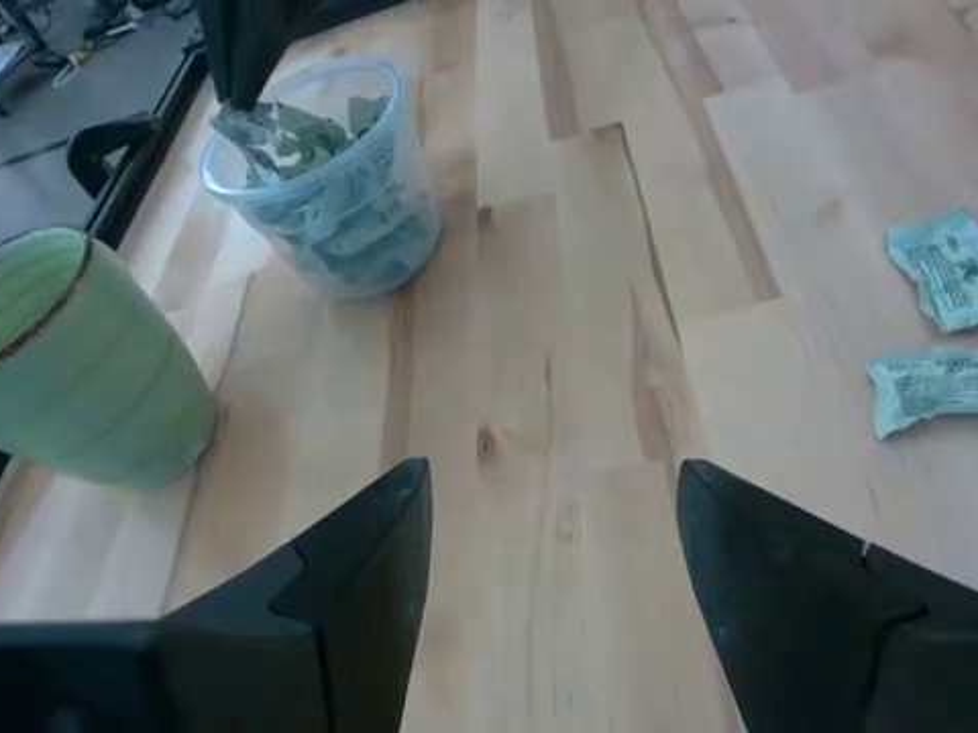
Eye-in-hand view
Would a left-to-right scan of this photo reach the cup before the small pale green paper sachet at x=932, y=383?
yes

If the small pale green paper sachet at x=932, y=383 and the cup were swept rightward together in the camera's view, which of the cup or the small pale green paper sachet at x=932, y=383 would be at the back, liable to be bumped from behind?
the cup

